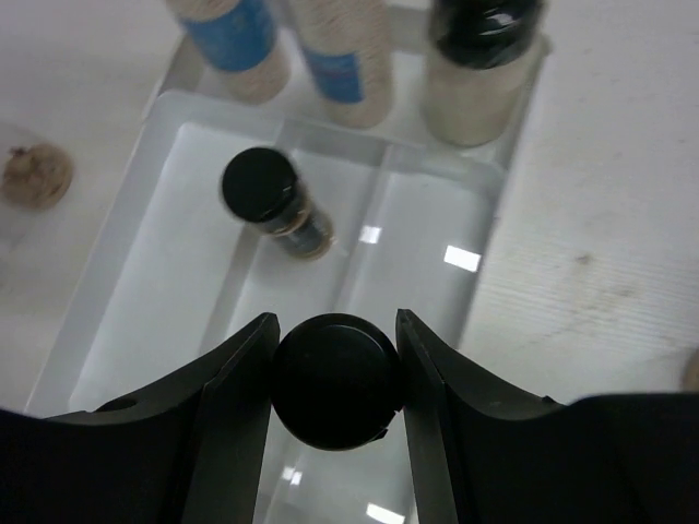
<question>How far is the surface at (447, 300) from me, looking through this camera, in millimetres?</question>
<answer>Maybe 293 millimetres.</answer>
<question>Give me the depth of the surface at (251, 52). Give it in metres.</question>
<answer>Roughly 0.297 metres from the viewpoint.</answer>
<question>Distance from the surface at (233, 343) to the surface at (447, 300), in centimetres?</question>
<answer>roughly 20.6 centimetres</answer>
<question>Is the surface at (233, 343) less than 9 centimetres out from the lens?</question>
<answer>No.</answer>
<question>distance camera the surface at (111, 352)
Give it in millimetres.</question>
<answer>Around 323 millimetres.</answer>
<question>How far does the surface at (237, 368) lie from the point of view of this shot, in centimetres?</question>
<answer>Approximately 9.7 centimetres.</answer>
